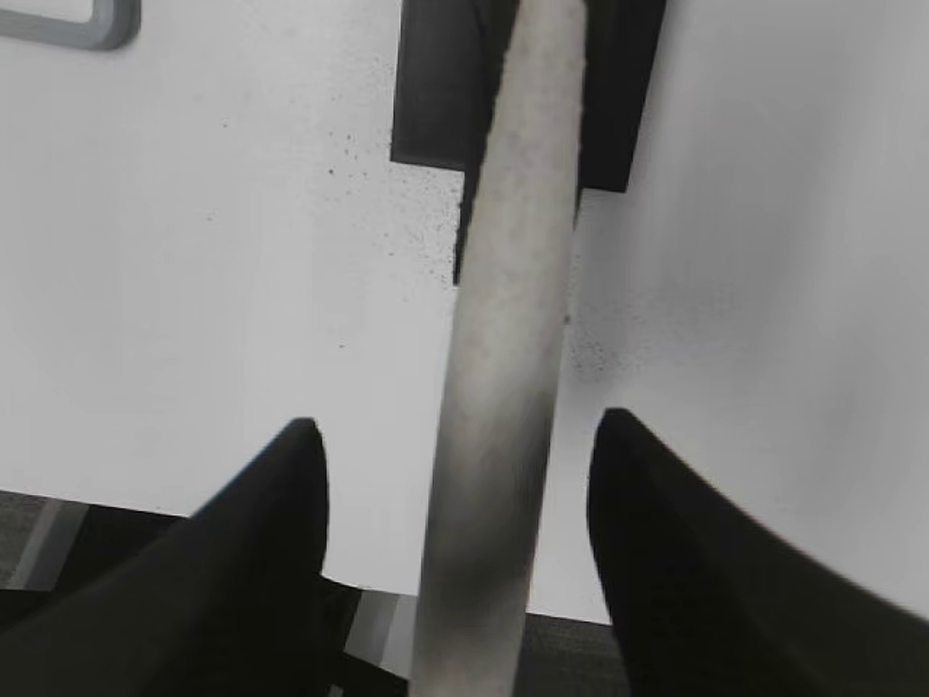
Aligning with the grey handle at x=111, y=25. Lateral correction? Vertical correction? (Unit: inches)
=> left by 4.2; up by 2.5
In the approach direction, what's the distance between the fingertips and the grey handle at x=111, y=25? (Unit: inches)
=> 5.8
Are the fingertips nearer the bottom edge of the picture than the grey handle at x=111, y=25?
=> yes
